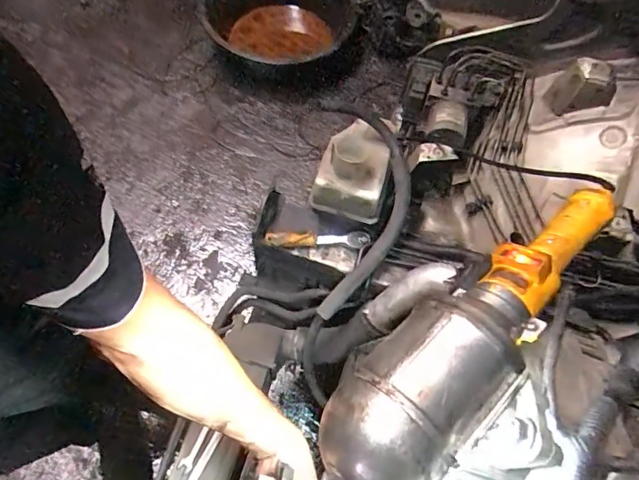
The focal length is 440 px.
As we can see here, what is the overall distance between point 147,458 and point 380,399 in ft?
3.700

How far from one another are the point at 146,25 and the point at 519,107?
1.484 meters

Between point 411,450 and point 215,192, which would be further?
point 215,192

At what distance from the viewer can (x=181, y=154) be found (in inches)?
59.78

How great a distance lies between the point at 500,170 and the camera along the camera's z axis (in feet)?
2.338

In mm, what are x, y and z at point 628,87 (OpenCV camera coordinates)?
(472, -232, 673)

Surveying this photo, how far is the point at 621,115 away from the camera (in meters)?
0.640

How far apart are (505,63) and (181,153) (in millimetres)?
1118

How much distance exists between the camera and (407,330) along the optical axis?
0.274 metres

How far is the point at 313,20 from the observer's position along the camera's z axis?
5.285 feet

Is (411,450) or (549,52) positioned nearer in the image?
(411,450)

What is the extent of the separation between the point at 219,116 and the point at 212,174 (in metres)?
0.238

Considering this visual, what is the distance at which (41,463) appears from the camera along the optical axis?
1.116 metres

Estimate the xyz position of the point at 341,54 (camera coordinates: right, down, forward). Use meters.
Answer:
(0.075, -0.623, 1.482)

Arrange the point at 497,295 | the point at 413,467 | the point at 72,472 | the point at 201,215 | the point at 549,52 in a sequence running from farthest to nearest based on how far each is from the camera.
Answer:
1. the point at 201,215
2. the point at 72,472
3. the point at 549,52
4. the point at 497,295
5. the point at 413,467

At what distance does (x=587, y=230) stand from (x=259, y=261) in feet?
1.897

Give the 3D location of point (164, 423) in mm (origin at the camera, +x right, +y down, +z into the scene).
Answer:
(-411, 486, 1170)

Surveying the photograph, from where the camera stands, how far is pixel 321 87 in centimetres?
147.9

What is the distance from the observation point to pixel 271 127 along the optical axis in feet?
5.025

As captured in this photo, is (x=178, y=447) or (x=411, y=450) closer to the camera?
(x=411, y=450)

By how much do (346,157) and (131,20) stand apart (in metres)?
1.474

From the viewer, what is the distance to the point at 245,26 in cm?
156.2

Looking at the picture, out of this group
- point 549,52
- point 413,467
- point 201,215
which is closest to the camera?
point 413,467
